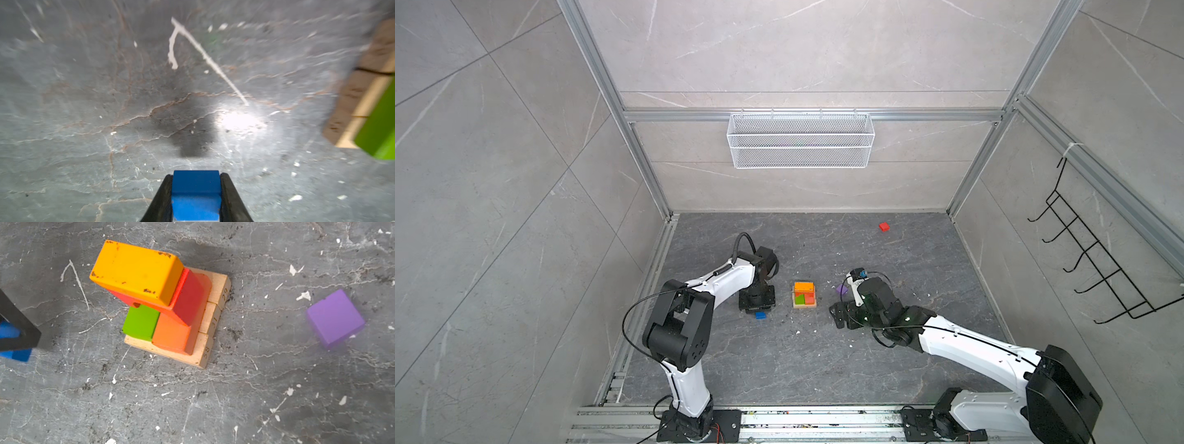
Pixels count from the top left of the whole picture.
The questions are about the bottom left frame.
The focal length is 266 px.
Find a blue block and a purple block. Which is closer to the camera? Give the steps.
Blue block: pixel (18, 355), depth ≈ 24.1 cm
Purple block: pixel (335, 318), depth ≈ 18.7 cm
Compare the depths: 18.7 < 24.1
Answer: purple block
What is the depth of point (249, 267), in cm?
23.2
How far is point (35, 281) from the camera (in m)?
0.298
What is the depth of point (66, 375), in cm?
25.4
